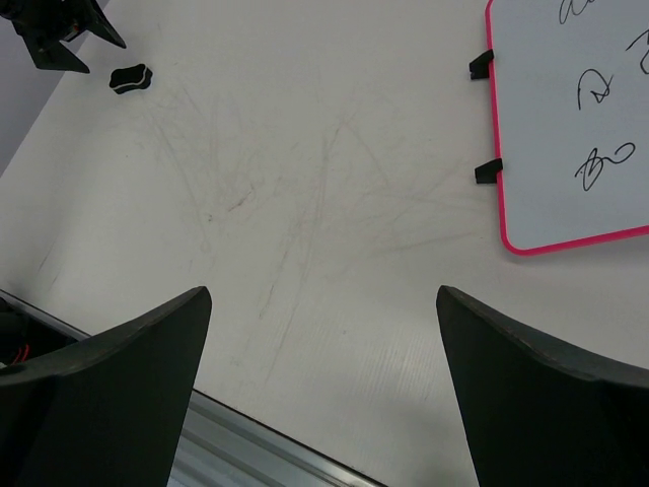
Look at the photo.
* **the spot at (504, 310) camera distance:** 39.7 centimetres
* **farthest of the spot at (347, 199) and the spot at (380, 403):** the spot at (347, 199)
* **closest between the spot at (213, 41) and the spot at (26, 25):** the spot at (26, 25)
* **distance from camera to the spot at (142, 286):** 53.4 centimetres
